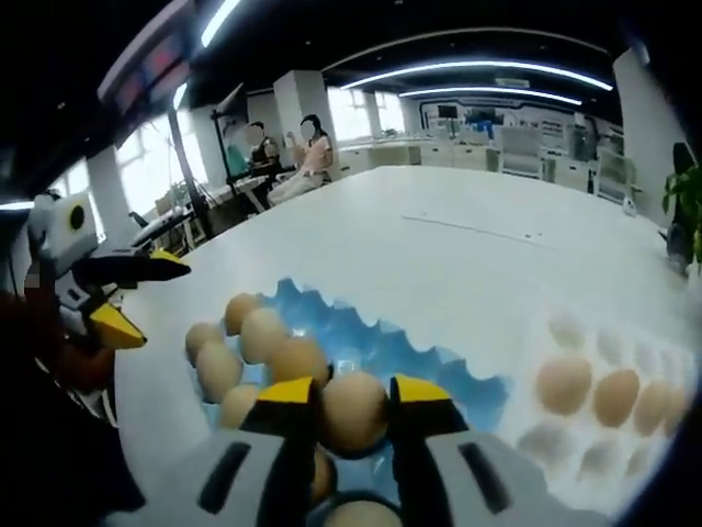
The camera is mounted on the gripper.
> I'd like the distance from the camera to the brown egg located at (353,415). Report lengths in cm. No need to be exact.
The camera is 9 cm from the brown egg located at (353,415).
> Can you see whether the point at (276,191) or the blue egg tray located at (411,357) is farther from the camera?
The point at (276,191) is further away.
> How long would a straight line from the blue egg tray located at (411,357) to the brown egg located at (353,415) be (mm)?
roughly 77 mm
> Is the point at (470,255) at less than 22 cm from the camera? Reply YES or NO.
NO
